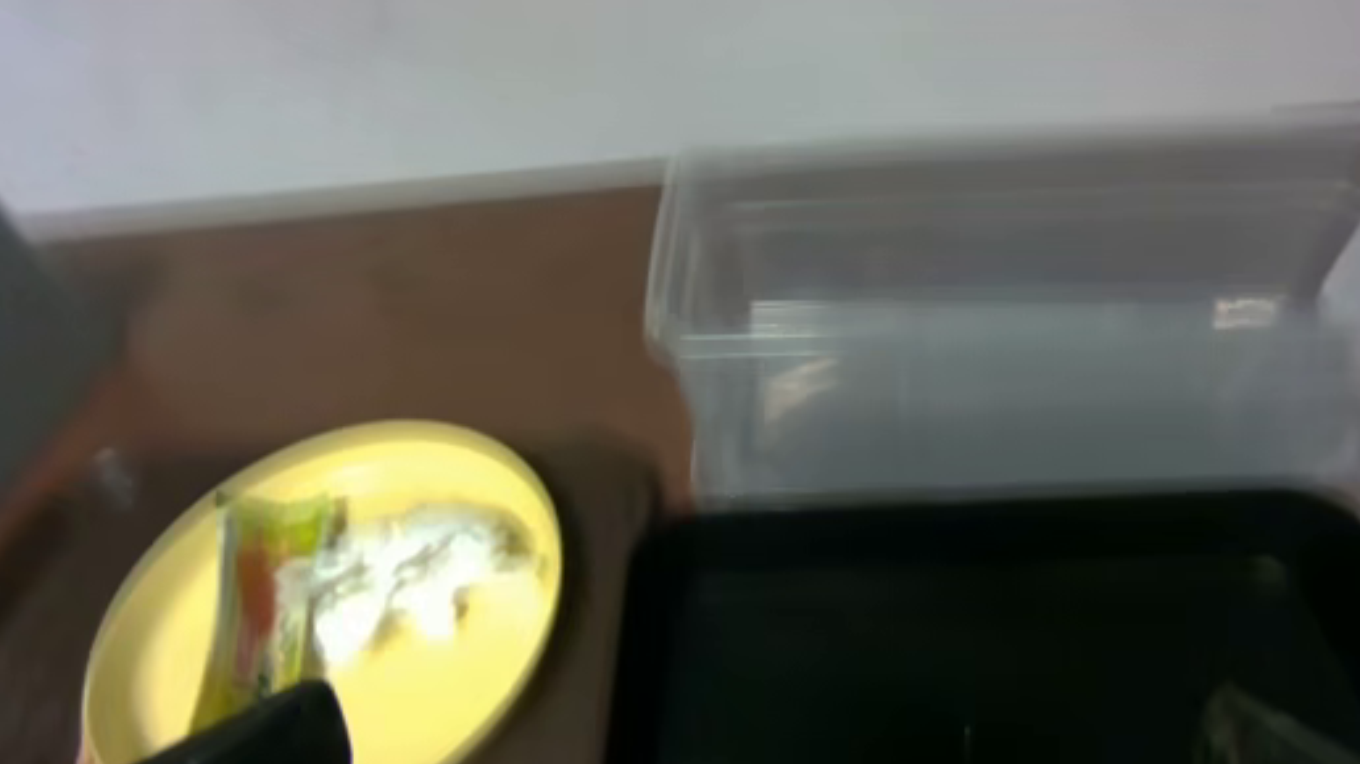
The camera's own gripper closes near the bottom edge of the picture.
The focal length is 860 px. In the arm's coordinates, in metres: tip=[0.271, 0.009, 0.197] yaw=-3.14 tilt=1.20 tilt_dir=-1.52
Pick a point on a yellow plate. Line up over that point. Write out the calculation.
Yellow plate: at (428, 691)
Where the gripper would land: below the picture
Offset right in the picture ≈ -0.149 m
Offset up in the picture ≈ 0.118 m
Picture right, in the arm's axes = (cos(yaw), sin(yaw)) = (cos(-3.14), sin(-3.14)) = (-1.000, -0.002)
Picture up, in the arm's axes = (-sin(yaw), cos(yaw)) = (0.002, -1.000)
Move = offset right * picture right + offset up * picture up = -0.149 * (-1.000, -0.002) + 0.118 * (0.002, -1.000) = (0.149, -0.118) m
Goal = tip + move = (0.271, 0.009) + (0.149, -0.118) = (0.420, -0.109) m
Distance to move = sqrt(0.149^2 + (-0.118)^2) = 0.190 m
Lined up already (within 0.02 m)? 0.190 >= 0.02, so no
